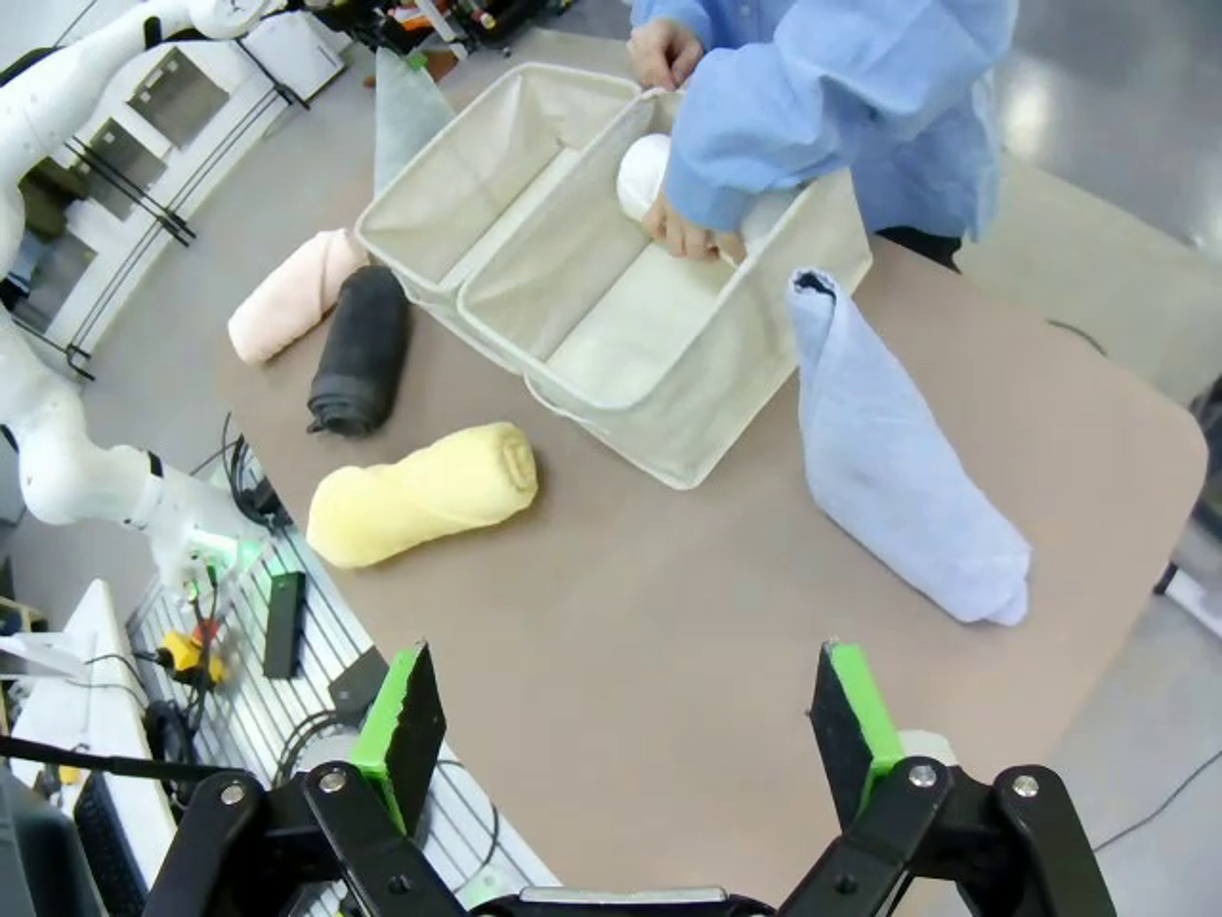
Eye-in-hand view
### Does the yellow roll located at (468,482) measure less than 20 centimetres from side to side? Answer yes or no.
Yes

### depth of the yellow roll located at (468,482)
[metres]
About 0.566 metres

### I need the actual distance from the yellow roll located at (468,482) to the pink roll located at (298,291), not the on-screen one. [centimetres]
About 45.4 centimetres

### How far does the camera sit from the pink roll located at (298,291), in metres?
About 0.818 metres

